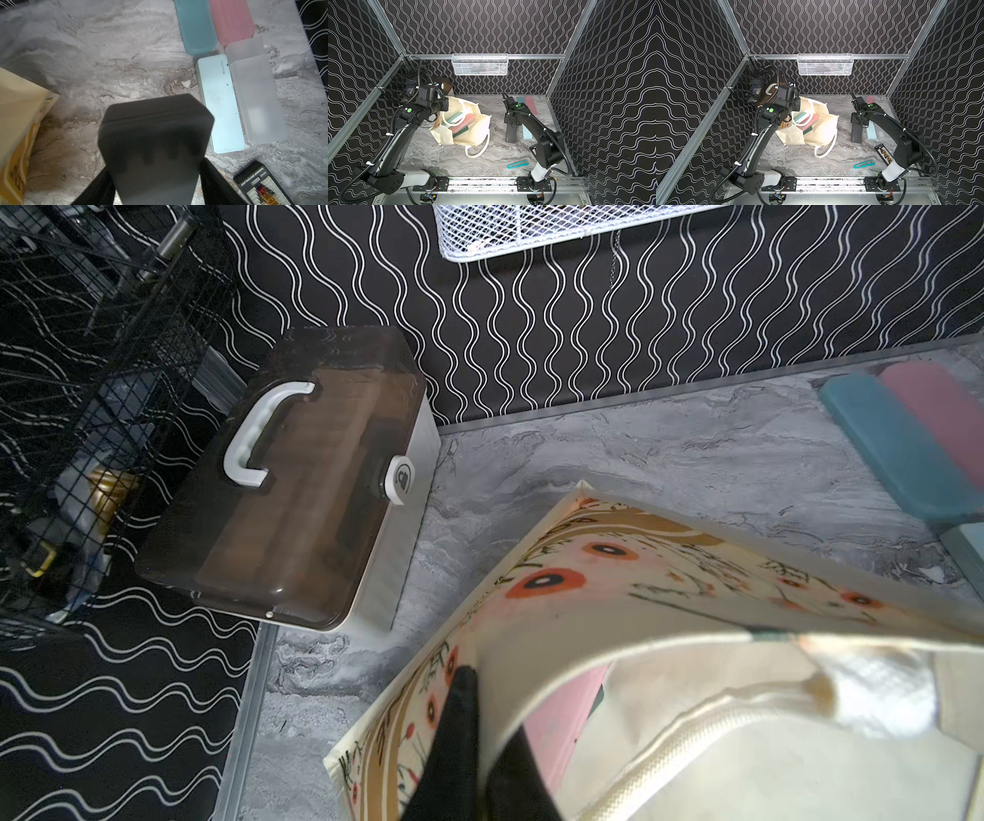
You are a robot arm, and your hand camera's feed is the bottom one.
Where along the depth axis is the brown-lidded white box at 298,482, counting from the camera? No need to be exact. 331 millimeters
what is distance of the point at 223,720 to the camera
No need to be exact. 457 millimeters
The point at 392,315 — depth? No need to be exact. 477 millimeters
Compute the depth of the point at 857,237 in camera coordinates. No need to be exact. 433 millimeters
Please report the distance between the lens and the point at 459,526. No need to be exact. 515 millimeters
From the point at 392,315, how far is the brown-lidded white box at 298,482? No need to be exact. 269 millimeters
how far between the point at 857,237 and the point at 677,322
No need to be exact. 213 millimeters
The point at 465,238 is how far from the camera? No need to be exact. 283 millimeters
